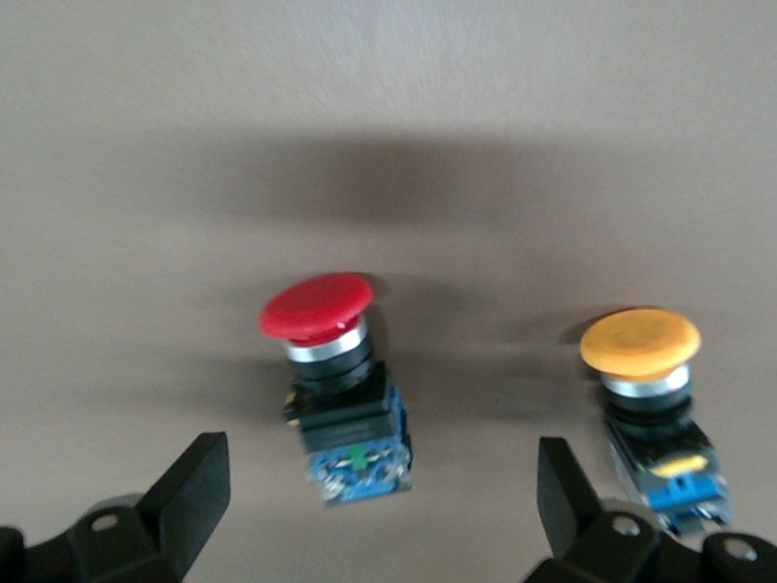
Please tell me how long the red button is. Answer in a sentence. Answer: It comes to about 3.9 cm.
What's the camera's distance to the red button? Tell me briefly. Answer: Around 17.7 cm.
